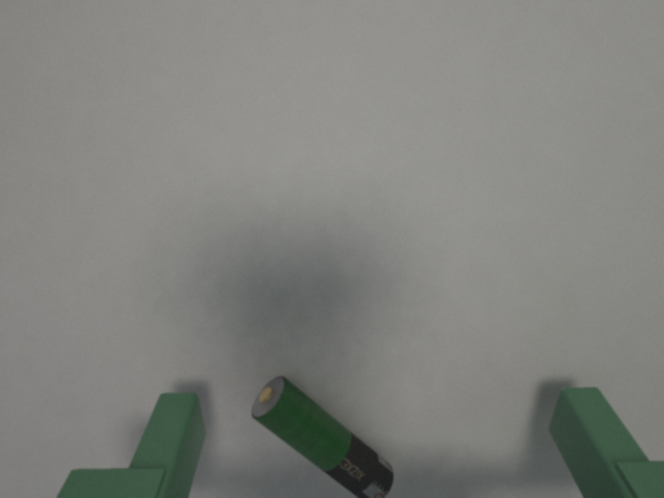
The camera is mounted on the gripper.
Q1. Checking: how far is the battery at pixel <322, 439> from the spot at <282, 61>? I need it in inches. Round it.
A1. Around 4 in.

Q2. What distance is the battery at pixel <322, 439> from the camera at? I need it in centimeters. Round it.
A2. Around 13 cm.

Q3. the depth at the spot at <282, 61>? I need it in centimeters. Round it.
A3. Around 10 cm.

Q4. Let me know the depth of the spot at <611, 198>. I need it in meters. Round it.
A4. Around 0.11 m.

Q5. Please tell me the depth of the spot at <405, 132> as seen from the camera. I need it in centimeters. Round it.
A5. Around 10 cm.

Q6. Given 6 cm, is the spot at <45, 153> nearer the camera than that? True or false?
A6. False.

